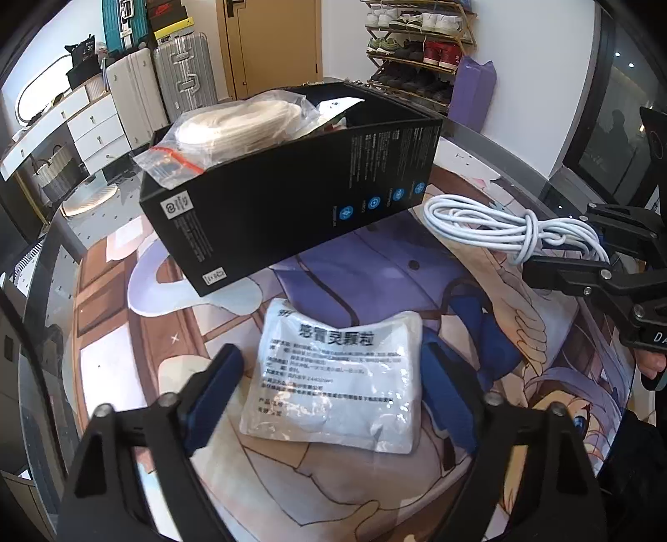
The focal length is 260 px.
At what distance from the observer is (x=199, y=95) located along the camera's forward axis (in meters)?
1.151

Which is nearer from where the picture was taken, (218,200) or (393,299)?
(218,200)

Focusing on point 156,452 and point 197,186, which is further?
point 197,186

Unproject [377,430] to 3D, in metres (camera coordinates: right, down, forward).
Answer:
(0.020, 0.068, 0.099)

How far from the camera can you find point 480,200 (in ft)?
0.666

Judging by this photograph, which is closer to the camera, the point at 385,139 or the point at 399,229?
the point at 385,139

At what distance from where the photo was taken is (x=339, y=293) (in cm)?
14.4

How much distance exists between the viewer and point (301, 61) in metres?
1.739

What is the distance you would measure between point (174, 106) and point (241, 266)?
5.634ft

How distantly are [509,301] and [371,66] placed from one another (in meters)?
2.176

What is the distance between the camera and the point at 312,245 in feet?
0.532

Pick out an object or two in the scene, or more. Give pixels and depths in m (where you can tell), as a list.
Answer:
- white medicine sachet (333, 375): 0.110 m
- open black box (291, 195): 0.124 m
- shoe rack (417, 45)

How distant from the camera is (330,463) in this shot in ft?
0.301

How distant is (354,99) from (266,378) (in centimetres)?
18.2

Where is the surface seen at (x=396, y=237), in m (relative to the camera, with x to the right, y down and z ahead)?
(0.044, -0.028, 0.171)

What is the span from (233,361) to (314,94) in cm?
21.9

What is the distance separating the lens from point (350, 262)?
157mm

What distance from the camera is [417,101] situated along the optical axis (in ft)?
4.179
